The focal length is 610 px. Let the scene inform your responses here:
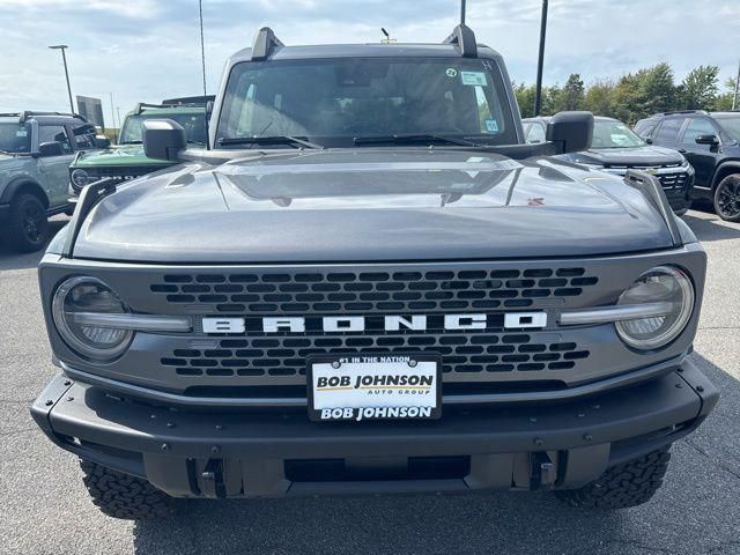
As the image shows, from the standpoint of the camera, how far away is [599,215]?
1.93m

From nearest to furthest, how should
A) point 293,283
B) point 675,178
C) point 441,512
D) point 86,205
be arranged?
point 293,283, point 86,205, point 441,512, point 675,178

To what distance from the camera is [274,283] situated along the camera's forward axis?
5.65 feet

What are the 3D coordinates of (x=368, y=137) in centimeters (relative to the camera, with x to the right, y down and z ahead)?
(-1, -74, 323)

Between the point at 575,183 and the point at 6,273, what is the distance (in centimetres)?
744

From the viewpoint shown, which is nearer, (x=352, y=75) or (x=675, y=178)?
(x=352, y=75)

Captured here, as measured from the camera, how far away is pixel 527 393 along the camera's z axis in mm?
1863

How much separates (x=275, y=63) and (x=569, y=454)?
2.65 m

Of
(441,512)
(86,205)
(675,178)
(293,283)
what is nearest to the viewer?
(293,283)

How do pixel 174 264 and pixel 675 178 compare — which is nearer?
pixel 174 264

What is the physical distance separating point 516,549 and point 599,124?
951cm

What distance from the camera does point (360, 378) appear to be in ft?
5.91

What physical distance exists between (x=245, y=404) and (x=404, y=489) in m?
0.55

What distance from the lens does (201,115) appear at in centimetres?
1005

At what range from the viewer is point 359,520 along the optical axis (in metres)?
2.62

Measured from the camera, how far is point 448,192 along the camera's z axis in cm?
212

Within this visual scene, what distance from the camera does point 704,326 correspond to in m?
5.02

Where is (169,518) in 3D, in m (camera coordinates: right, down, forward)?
(-0.85, 1.02, 2.59)

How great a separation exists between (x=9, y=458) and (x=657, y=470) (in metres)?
3.04

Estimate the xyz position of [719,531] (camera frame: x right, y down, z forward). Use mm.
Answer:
(1418, 1029, 2486)

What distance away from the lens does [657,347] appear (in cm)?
190

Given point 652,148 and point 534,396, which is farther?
point 652,148

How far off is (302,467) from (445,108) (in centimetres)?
219
